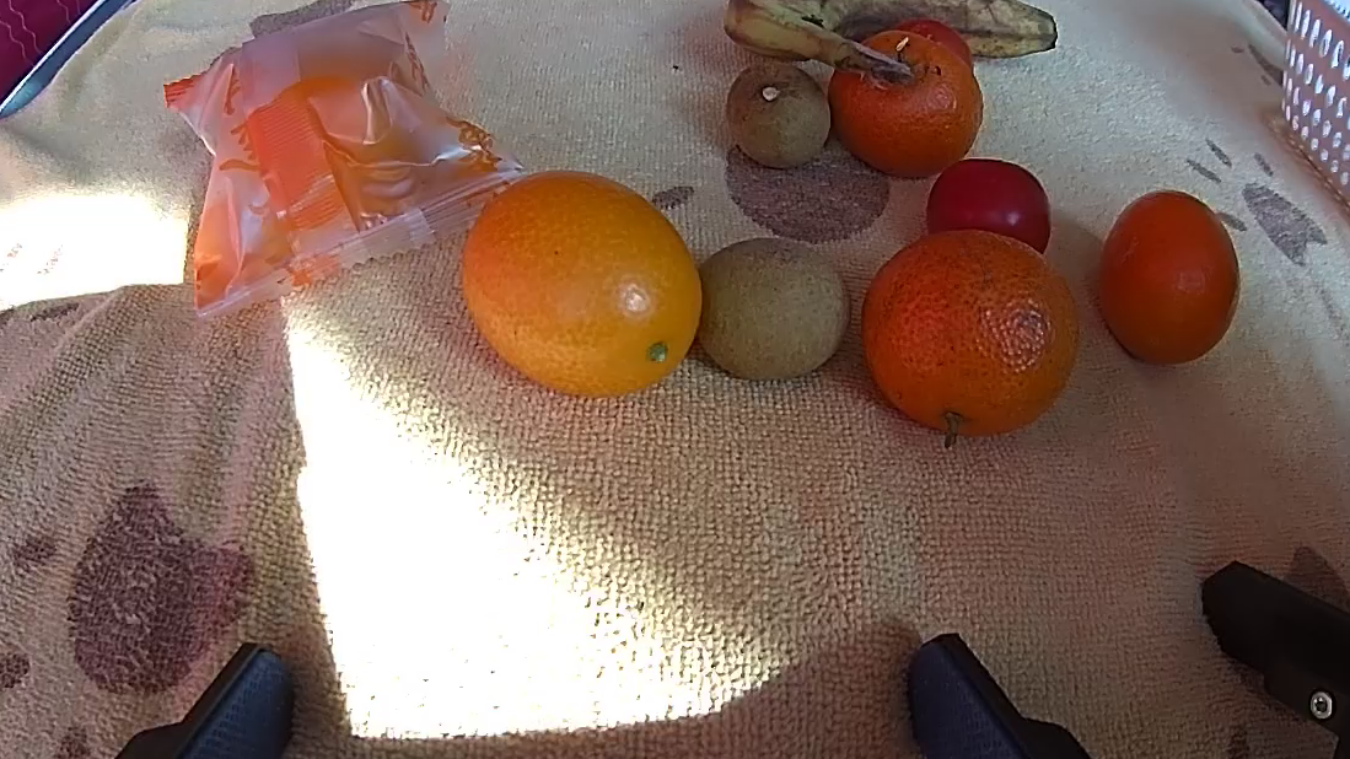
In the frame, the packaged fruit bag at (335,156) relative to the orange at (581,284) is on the left.
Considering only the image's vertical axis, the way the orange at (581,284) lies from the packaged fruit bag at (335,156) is down.
